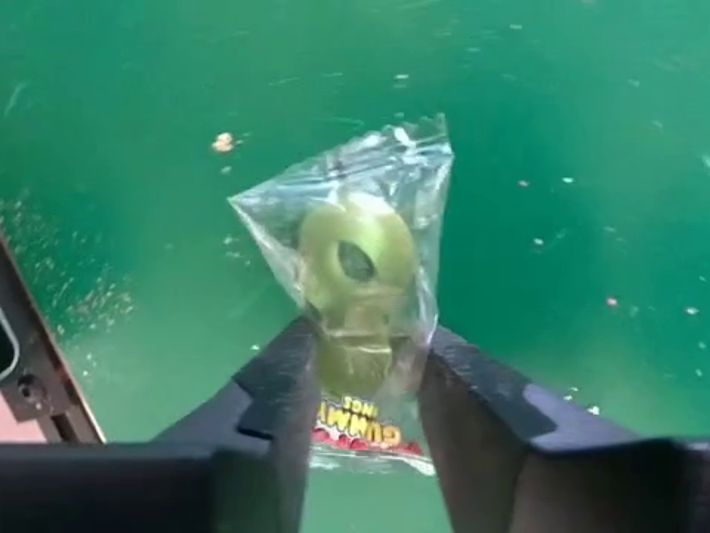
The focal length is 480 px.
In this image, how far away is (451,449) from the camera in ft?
0.276

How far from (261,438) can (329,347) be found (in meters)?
0.046

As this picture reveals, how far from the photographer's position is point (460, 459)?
80 millimetres

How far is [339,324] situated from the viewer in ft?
0.339

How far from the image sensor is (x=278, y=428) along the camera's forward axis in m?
0.062

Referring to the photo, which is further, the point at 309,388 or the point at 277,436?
the point at 309,388

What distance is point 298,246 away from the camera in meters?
0.104

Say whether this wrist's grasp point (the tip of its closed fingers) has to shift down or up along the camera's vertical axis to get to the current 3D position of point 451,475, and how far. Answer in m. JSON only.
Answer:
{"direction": "down", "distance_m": 0.019}

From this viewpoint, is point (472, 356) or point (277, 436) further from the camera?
point (472, 356)

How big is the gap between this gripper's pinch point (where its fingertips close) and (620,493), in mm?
68

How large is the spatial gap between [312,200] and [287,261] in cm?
1.4

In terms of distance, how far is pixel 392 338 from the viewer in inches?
4.02

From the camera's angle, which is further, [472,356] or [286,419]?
[472,356]

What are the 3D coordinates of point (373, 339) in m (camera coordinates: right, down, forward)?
(0.004, 0.016, 0.103)

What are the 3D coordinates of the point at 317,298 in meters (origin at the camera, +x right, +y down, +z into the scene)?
(-0.008, 0.007, 0.104)

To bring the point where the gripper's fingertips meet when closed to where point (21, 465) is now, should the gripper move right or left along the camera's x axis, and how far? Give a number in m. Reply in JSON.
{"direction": "left", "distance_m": 0.028}

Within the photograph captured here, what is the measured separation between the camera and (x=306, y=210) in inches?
4.01

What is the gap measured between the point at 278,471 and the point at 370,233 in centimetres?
5.2

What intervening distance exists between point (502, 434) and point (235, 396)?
0.122ft

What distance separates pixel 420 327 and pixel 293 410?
3.8cm

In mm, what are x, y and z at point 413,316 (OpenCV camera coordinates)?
(12, 10, 101)

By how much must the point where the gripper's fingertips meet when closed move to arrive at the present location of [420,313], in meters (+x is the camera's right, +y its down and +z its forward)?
(0.009, -0.008, -0.008)

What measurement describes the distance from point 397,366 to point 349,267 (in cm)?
2.3

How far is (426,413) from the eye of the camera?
0.096m

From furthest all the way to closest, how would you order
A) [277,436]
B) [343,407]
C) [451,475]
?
[343,407], [451,475], [277,436]

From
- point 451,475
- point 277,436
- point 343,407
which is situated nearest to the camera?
point 277,436

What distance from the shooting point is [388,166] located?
98 millimetres
